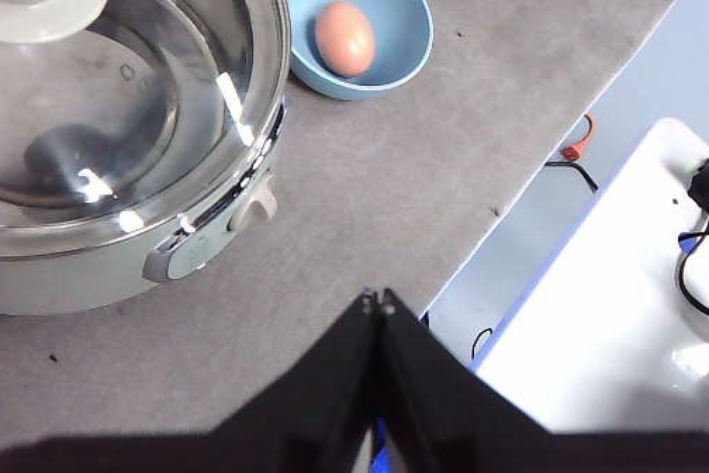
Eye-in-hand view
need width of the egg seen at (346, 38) I'd estimate 4 cm.
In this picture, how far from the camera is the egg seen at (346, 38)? 47 cm.
